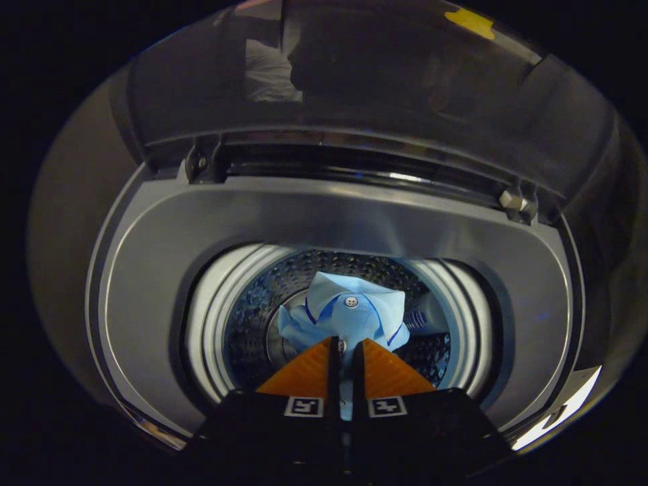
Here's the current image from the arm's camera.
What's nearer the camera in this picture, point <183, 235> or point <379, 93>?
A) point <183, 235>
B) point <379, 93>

B

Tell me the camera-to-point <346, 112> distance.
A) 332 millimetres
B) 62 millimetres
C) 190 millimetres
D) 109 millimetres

D

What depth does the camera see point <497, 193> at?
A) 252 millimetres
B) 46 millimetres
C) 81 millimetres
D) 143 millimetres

D

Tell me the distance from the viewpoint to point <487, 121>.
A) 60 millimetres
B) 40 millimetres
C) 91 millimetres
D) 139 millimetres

C

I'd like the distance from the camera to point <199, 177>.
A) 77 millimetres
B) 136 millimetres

B

